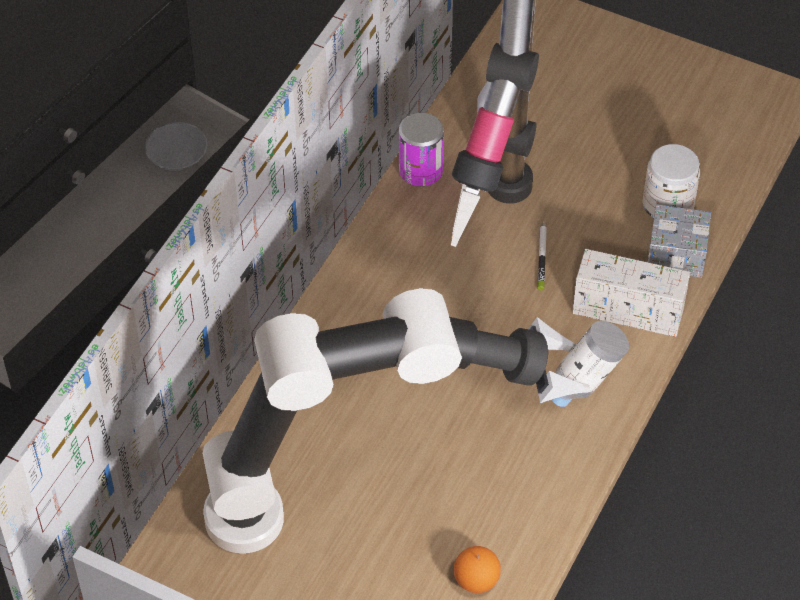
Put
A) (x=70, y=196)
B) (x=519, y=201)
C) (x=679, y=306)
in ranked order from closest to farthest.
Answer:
(x=679, y=306), (x=519, y=201), (x=70, y=196)

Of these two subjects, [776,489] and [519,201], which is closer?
[519,201]

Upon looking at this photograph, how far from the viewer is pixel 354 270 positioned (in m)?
3.36

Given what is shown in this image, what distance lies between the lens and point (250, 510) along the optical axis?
9.727 feet

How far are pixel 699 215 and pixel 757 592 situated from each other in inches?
31.96

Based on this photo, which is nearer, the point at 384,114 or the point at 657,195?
the point at 657,195

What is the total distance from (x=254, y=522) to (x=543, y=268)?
665 mm

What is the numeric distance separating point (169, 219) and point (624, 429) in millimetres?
1123

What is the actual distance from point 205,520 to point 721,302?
1.49 metres

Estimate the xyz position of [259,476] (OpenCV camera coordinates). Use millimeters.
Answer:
(-199, 250, 2929)

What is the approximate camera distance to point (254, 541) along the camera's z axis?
118.80 inches

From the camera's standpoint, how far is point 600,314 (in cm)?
328.3

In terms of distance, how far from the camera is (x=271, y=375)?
2.74 m

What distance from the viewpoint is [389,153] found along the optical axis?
12.793 feet

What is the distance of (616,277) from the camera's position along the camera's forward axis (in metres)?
3.23

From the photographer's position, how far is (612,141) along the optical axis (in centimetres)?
352.2

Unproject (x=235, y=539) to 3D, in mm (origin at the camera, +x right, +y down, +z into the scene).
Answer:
(-240, 350, 3016)

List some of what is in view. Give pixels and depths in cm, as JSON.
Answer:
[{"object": "can", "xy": [421, 149], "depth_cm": 338.2}, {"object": "pen", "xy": [542, 257], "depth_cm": 335.8}]
